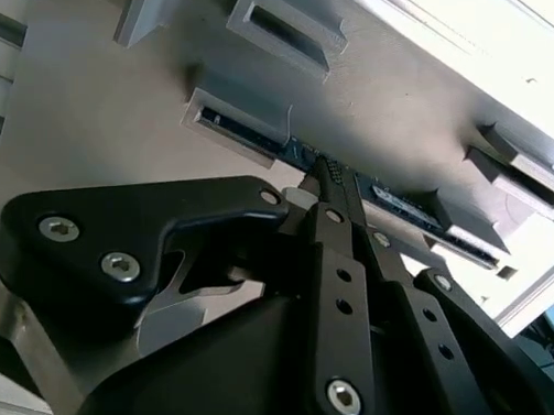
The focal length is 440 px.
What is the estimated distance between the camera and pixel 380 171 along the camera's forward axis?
0.599 ft

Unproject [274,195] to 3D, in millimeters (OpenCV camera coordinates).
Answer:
(-1, -3, 125)

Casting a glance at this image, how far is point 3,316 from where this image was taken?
0.268 ft

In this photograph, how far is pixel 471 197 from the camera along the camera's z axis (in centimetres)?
19.0

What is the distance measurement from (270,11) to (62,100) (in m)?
0.091

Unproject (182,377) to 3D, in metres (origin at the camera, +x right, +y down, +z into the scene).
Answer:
(-0.014, 0.025, 0.065)

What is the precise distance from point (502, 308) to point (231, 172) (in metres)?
0.170

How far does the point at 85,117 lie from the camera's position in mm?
172

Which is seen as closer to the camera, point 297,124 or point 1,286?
point 1,286

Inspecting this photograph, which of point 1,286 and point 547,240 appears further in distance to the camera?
point 547,240

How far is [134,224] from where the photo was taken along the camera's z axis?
88 millimetres

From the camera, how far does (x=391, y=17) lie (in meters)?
0.152

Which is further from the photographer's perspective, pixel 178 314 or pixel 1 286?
pixel 178 314

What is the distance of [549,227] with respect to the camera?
0.205 m

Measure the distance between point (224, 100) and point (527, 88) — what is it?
119 millimetres

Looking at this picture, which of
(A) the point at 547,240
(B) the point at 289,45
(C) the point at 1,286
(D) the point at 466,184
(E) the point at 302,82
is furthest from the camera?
(A) the point at 547,240

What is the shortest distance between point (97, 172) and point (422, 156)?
0.444ft

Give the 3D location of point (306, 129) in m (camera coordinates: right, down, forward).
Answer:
(0.012, -0.031, 0.173)

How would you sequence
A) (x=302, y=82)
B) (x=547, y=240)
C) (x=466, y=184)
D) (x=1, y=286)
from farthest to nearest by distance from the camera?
1. (x=547, y=240)
2. (x=466, y=184)
3. (x=302, y=82)
4. (x=1, y=286)

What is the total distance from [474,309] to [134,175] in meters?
0.139

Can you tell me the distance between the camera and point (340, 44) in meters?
0.131

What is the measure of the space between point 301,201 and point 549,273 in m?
0.166

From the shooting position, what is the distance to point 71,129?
6.88 inches
